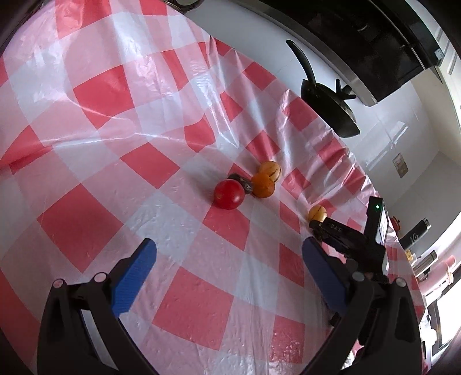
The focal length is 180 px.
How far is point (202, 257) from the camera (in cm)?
15.1
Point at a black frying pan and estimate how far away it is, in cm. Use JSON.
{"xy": [328, 103], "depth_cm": 46.3}
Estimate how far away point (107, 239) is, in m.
0.105
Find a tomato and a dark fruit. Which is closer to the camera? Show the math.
Tomato: pixel (229, 193), depth: about 20.0 cm
Dark fruit: pixel (245, 183), depth: about 23.4 cm
Comparison: 20.0 < 23.4
Closer: tomato
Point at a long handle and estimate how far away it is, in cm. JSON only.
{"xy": [298, 52], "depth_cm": 33.9}
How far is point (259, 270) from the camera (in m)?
0.182
